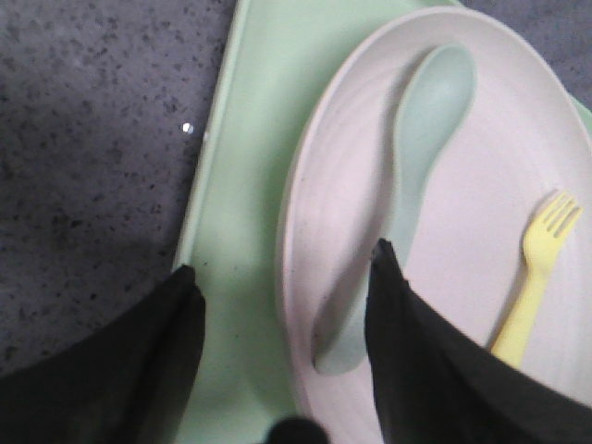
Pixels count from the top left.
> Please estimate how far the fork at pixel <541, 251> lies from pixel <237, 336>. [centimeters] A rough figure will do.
Estimated: 18 cm.
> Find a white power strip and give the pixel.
I can't spot any white power strip.
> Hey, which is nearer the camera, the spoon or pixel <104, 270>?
Closer: pixel <104, 270>
